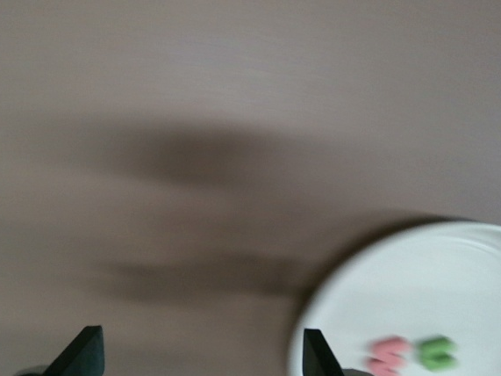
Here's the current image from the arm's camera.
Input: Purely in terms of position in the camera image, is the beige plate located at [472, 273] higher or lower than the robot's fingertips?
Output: higher
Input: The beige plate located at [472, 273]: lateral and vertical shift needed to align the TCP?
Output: right by 0.182 m / up by 0.009 m
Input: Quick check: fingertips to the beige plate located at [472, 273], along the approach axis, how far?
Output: 0.071 m
